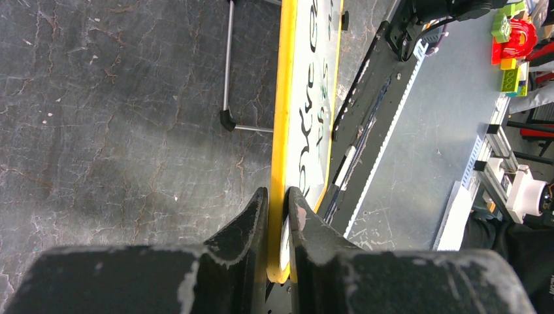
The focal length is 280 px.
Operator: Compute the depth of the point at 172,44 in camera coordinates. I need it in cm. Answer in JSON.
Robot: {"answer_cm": 28.0}
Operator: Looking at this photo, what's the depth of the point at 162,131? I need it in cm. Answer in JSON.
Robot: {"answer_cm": 28.5}
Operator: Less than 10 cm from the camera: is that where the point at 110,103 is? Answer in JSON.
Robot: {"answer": false}
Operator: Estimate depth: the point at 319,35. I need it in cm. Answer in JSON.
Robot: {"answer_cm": 19.4}
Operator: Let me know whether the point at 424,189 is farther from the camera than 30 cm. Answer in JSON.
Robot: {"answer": true}
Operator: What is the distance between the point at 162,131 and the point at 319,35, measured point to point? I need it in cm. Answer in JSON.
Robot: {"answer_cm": 18.2}
